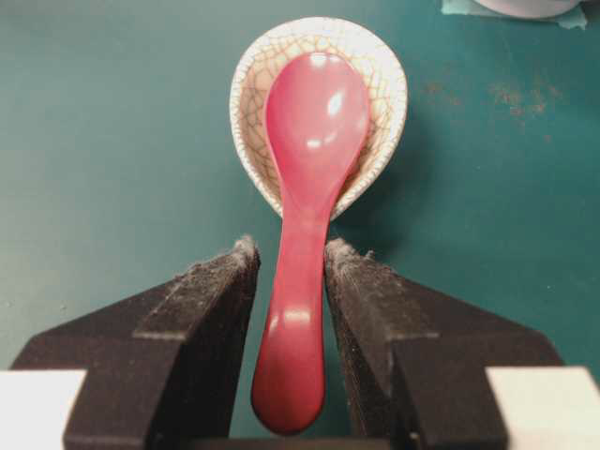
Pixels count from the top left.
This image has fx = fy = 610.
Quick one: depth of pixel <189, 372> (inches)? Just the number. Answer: 3.4
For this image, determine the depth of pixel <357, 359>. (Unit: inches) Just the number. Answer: 4.7
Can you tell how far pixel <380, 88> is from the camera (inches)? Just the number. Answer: 9.2
